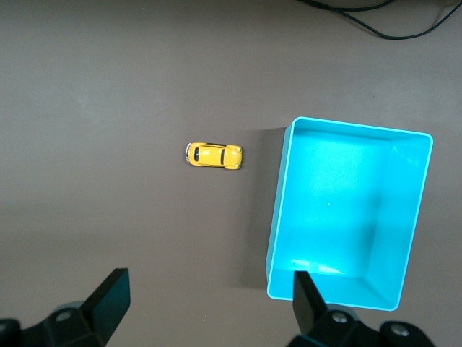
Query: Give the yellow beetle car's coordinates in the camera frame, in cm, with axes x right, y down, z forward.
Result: (-6.1, -4.0, 53.5)
